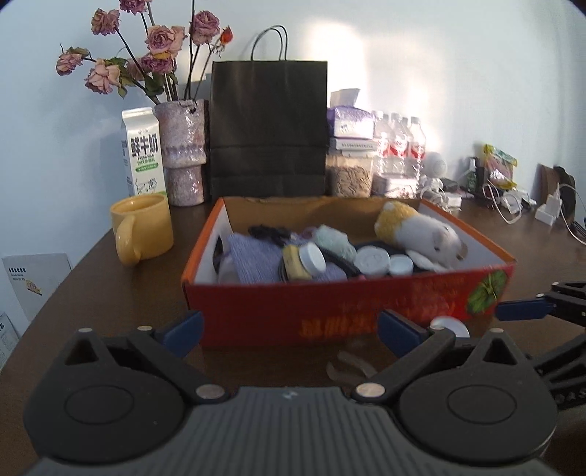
<question>how much further is the plush toy at (421, 234) than the purple cloth at (256, 260) from the cam</question>
<answer>~4.1 centimetres.</answer>
<question>how much further is the desk at (91, 293) than the red box at (348, 311) from the cam</question>
<answer>~7.0 centimetres.</answer>
<question>how much further is the spot at (138, 35) than the spot at (114, 292) from the cam</question>
<answer>~18.1 centimetres.</answer>
<question>how much further is the spot at (112, 291) than the spot at (208, 384) from the cam</question>
<answer>~22.5 centimetres.</answer>
<question>how much further is the spot at (211, 291) than the spot at (292, 465) from the cam</question>
<answer>~15.1 centimetres.</answer>
<question>Range to the spot at (193, 279)?</question>
<answer>~20.3 centimetres.</answer>
<question>Let me check the distance from the spot at (138, 35) to the plush toy at (421, 234).</question>
<answer>~77.7 centimetres.</answer>
